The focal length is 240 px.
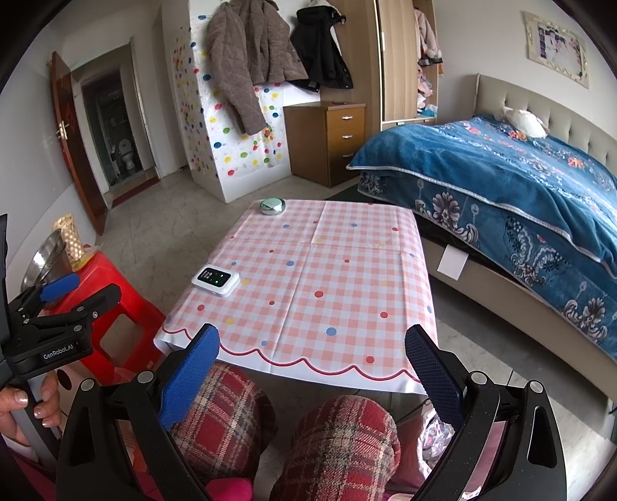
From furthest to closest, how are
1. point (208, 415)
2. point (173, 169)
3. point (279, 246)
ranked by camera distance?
point (173, 169), point (279, 246), point (208, 415)

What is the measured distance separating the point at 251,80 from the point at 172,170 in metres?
2.046

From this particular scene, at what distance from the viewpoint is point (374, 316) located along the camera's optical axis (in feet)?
1.184

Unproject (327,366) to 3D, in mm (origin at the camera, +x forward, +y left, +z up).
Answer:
(305, -22, -143)

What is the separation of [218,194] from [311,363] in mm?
1670

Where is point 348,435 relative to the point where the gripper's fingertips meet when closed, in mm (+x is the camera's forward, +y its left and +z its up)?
(85, -41, -160)

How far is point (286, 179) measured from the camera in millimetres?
1828

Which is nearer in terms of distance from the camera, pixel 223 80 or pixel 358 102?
pixel 223 80

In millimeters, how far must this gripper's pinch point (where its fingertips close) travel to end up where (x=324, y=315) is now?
246

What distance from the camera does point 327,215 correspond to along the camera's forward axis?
590 mm

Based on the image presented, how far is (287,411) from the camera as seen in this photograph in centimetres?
62.1

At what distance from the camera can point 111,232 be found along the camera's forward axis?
161.7 cm

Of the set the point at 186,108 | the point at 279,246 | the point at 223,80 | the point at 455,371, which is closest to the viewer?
the point at 455,371

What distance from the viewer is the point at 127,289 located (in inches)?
21.34

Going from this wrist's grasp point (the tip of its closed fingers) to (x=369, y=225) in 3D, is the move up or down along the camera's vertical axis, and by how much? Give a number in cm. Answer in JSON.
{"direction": "up", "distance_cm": 12.4}

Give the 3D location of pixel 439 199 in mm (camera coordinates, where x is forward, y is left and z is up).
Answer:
(597, -368, 181)

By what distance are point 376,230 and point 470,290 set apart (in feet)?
1.466

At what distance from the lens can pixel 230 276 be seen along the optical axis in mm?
426

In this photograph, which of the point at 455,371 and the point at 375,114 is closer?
the point at 455,371

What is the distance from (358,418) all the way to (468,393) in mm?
222

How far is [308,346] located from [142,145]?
4.343 metres

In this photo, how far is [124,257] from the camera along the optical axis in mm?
1288

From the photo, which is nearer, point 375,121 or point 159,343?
point 159,343

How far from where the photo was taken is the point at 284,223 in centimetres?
57.6

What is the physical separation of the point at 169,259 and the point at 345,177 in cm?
133.8

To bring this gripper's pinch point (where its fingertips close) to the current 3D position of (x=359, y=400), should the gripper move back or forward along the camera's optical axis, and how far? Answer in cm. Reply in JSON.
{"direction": "forward", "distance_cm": 13.6}

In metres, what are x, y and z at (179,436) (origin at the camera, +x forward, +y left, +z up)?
(0.207, 0.169, -0.223)
